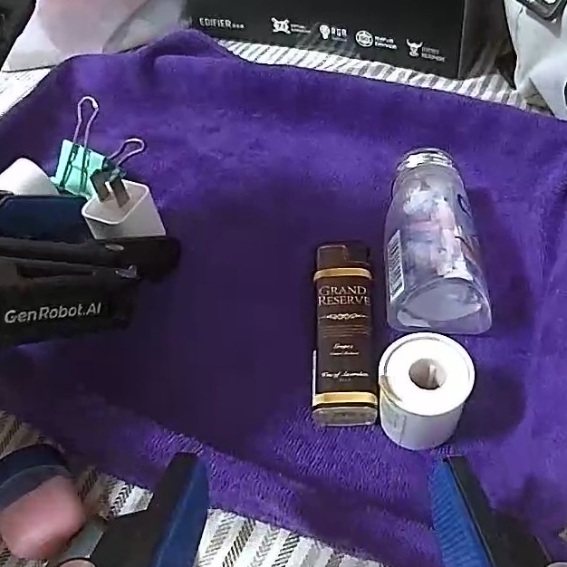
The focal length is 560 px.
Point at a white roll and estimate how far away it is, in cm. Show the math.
Position in the image: (427, 374)
Edge pixels: (426, 332), (426, 448)
Apparent size = 448 - 332 = 116 px
True size: about 3.9 cm
Distance from the camera = focal length * true size / apparent size = 560 * 3.9 / 116 = 18.8 cm
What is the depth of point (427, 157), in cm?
22.8
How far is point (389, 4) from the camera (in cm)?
30.6
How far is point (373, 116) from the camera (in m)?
0.271
